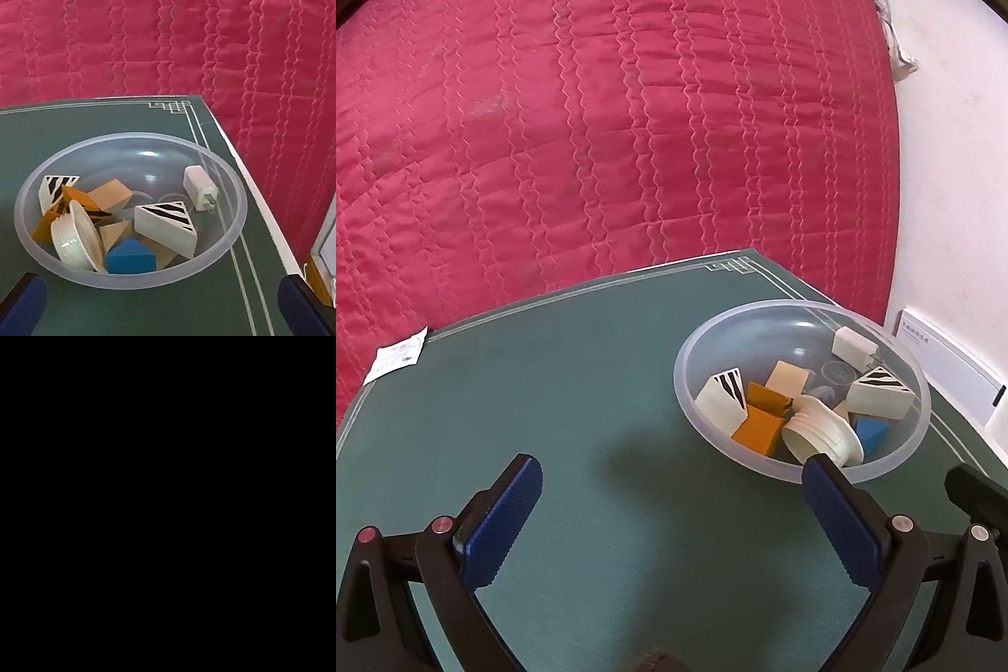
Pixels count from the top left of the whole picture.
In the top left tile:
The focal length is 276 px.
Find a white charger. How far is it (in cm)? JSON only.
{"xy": [199, 182], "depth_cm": 27.7}
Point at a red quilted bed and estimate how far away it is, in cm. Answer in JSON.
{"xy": [93, 3], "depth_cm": 45.4}
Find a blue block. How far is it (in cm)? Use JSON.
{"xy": [132, 256], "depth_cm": 20.4}
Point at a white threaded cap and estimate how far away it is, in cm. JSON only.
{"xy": [76, 238], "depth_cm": 18.8}
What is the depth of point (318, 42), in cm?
51.3
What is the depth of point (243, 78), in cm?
57.3
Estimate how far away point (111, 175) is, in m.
0.33
